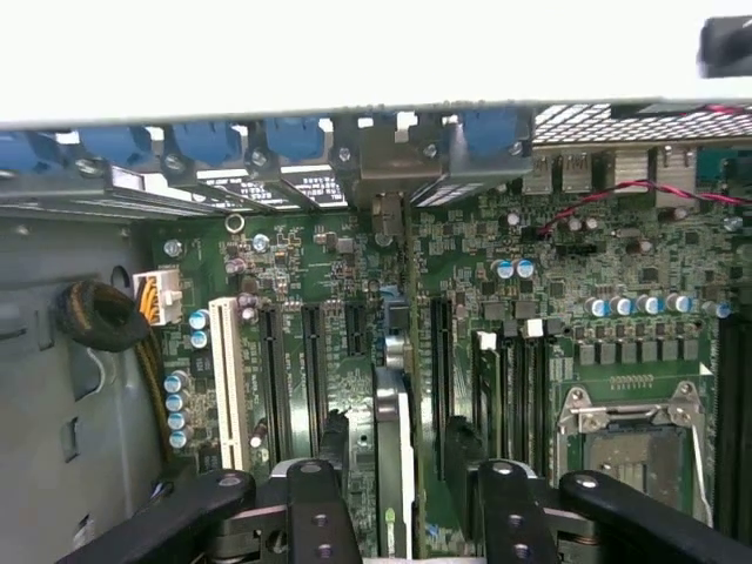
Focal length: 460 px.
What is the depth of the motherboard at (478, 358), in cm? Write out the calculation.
Real size ≈ 26.9 cm
Opposite edges: (173, 399), (717, 327)
Size in the image = √((717 - 173)² + (399 - 327)²) = 549 px
Depth = focal length · real size / size in the image = 460 · 26.9 / 549 = 22.5 cm
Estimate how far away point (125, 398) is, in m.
0.202
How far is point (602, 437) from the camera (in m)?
0.231
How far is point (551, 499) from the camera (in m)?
0.099
